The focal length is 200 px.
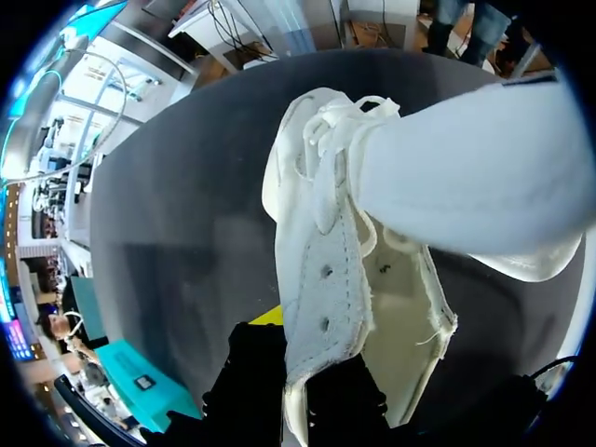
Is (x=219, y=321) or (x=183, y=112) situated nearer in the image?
(x=219, y=321)

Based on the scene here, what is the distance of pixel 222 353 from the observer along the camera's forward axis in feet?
0.830

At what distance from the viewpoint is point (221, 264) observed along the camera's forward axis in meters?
0.248

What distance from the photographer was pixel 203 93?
26.9cm

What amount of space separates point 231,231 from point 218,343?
18.1 cm

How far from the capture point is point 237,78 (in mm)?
247

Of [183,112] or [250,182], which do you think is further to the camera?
[183,112]

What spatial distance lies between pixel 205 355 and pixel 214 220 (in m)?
0.238

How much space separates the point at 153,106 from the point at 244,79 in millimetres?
2321

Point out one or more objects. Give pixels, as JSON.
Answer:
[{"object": "shoe", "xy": [321, 279]}]

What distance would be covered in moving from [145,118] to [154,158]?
222.8cm

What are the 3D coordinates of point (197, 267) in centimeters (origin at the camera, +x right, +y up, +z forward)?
(-14.5, -5.8, 26.2)

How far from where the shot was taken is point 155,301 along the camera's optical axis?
0.303m

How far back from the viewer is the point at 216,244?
0.250 meters

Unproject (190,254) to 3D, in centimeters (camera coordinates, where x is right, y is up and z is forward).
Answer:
(-16.0, -4.0, 26.6)

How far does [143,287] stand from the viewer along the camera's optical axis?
1.040 ft

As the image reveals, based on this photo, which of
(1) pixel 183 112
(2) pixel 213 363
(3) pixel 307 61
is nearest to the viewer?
(3) pixel 307 61

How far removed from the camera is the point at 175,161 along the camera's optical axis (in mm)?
281
